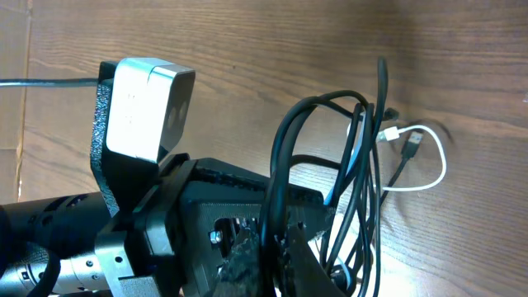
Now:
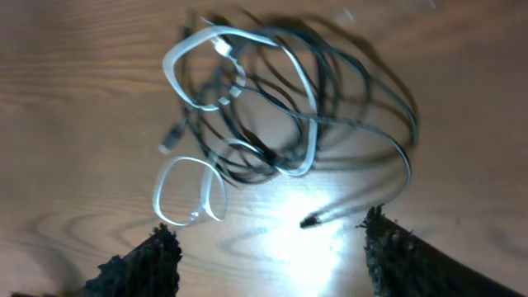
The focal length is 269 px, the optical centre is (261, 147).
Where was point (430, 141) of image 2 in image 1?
out of view
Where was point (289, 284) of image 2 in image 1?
out of view
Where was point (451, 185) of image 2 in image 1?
out of view
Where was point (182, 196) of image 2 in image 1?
hidden
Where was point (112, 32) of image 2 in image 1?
[286, 49]
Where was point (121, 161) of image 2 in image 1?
[244, 157]
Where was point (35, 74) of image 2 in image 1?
[199, 64]
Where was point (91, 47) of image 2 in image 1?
[260, 56]
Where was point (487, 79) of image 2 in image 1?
out of view
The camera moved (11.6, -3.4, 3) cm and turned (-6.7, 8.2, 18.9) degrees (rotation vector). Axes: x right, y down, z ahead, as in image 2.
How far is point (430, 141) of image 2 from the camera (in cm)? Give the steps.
Match in image 1: out of view, so can't triangulate
Depth by eye ~ 26.5 cm
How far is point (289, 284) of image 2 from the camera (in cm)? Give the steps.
Match in image 1: out of view, so can't triangulate
Depth by eye ~ 36.2 cm
